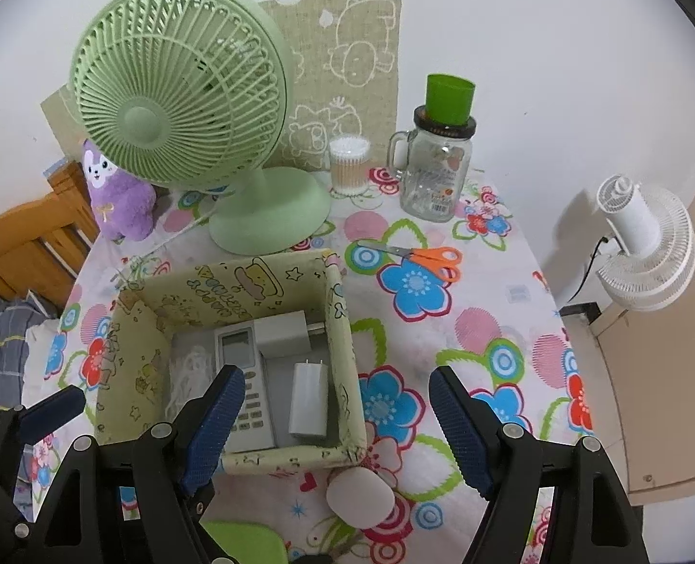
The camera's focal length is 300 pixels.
Q1. What is the distance between the camera and the spot at column 418, row 355?
A: 114 mm B: 178 mm C: 74 mm D: 276 mm
A1. D: 276 mm

Q2. Along the viewing direction, how far away is the spot at column 237, row 450?
A: 128 mm B: 314 mm C: 201 mm
A2. C: 201 mm

Q3. At what distance from the camera does the spot at column 417, row 162 appear?
A: 80 mm B: 160 mm C: 320 mm D: 40 mm
A3. C: 320 mm

Q4. How much further away from here is the spot at column 301, row 159 than the spot at column 324, row 372?
A: 234 mm B: 164 mm
A4. A: 234 mm

Q5. Depth of the spot at column 336, row 229 from the viewer?
A: 377 mm B: 258 mm
A5. A: 377 mm

